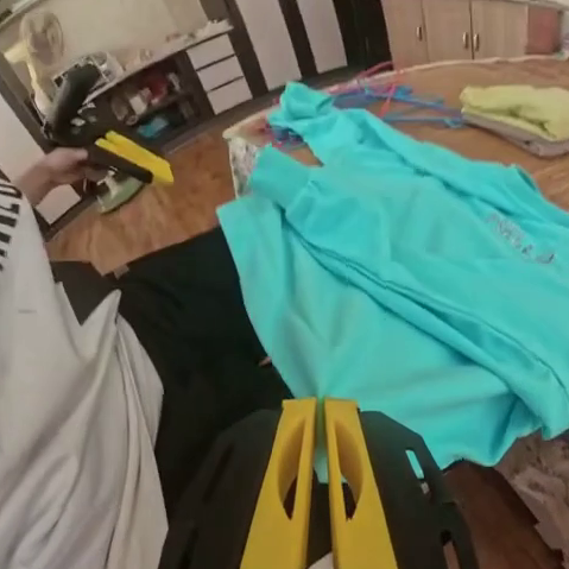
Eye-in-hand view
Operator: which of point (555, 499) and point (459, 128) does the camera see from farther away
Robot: Point (459, 128).
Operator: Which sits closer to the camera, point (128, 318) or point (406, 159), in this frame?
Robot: Point (128, 318) is closer.
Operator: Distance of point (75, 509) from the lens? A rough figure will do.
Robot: I'd estimate 14 centimetres.
